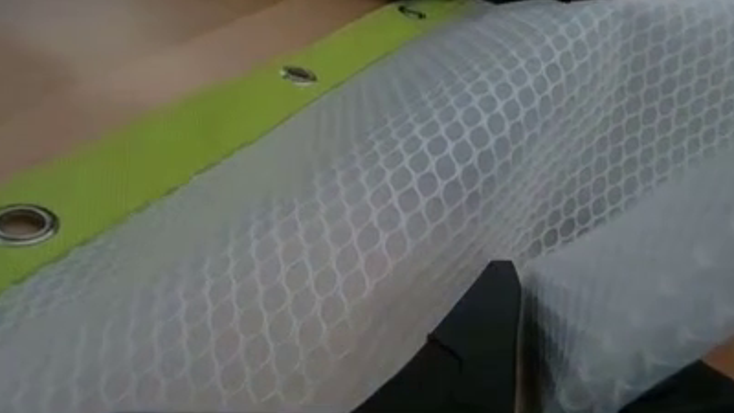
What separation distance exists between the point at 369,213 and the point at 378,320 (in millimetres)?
26

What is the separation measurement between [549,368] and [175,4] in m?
0.212

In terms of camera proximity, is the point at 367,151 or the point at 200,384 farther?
the point at 367,151

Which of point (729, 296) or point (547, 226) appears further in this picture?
point (547, 226)

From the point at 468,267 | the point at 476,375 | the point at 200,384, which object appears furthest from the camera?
the point at 468,267

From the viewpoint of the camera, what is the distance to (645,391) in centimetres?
5.7

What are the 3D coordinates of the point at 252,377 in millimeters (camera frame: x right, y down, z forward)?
(-22, 33, 121)

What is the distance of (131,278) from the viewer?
0.132 meters

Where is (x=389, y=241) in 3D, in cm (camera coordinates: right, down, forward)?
(0.6, 0.8, 14.3)

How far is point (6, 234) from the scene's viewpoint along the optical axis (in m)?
0.138

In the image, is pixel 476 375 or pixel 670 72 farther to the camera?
pixel 670 72

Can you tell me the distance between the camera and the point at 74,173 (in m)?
0.156

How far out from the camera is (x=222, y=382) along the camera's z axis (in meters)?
0.119

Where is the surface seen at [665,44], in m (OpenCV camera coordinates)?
(0.086, -0.047, 0.159)

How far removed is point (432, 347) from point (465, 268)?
0.078 metres

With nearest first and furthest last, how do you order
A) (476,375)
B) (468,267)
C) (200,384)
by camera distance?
(476,375) < (200,384) < (468,267)

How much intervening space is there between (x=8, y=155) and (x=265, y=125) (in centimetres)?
6.4

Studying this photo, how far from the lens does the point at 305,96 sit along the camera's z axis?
0.201m

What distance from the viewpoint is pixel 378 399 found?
2.38 inches

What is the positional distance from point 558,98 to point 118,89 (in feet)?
0.426

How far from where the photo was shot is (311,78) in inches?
8.30

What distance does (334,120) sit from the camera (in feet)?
0.593

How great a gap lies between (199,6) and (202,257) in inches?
5.69
